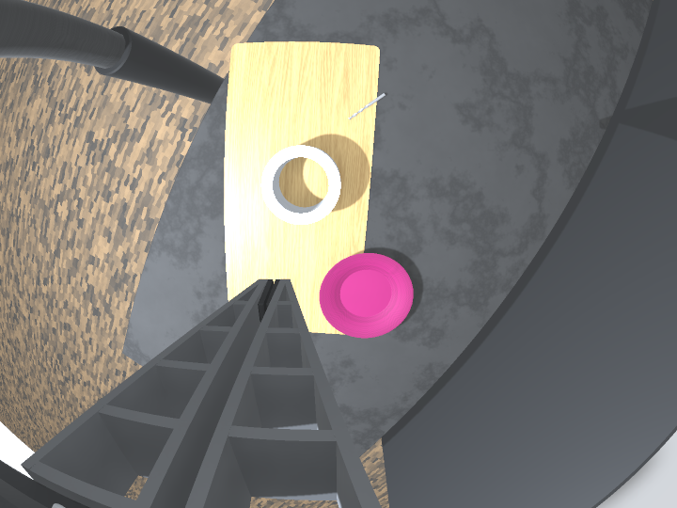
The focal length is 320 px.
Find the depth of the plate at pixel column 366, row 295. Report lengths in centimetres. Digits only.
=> 52.0
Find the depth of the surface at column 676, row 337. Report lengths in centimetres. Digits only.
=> 25.7
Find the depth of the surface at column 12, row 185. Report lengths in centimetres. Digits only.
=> 125.0
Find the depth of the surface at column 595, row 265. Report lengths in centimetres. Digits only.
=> 46.6
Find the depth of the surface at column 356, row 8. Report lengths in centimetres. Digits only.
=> 38.5
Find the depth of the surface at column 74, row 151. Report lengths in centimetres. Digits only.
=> 121.2
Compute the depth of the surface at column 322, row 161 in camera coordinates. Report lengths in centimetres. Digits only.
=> 41.3
